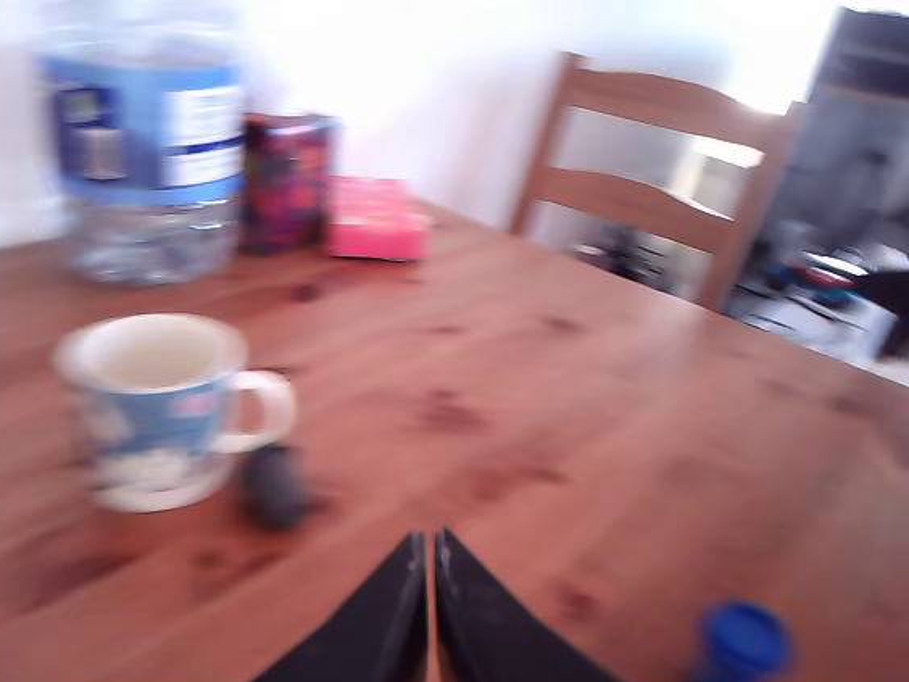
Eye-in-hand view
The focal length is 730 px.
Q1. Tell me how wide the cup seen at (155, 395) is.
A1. Approximately 0.105 metres.

